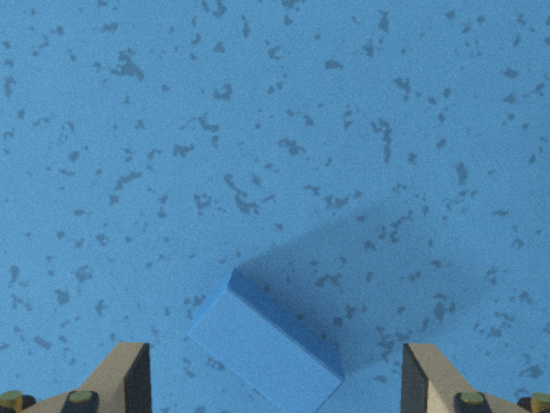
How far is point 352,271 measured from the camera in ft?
0.874

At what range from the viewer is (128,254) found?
0.268m

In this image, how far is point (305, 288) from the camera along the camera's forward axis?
0.268 meters

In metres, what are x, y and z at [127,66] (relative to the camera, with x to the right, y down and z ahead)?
(-0.065, -0.062, 0.256)

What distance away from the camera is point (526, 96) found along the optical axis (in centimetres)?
25.5

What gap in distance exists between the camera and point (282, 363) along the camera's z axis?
0.781 ft

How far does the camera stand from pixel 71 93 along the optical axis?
25.8cm

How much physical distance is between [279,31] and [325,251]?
0.100 m

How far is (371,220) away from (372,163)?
26 mm

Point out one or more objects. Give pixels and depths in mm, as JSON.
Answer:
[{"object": "block", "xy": [267, 347], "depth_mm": 237}]

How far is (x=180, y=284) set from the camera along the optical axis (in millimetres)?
269

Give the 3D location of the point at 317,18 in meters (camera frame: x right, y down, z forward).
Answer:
(0.018, -0.081, 0.252)

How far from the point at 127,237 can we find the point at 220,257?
0.044m

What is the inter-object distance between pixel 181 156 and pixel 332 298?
0.096 meters

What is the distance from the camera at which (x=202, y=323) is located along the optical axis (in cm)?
23.7
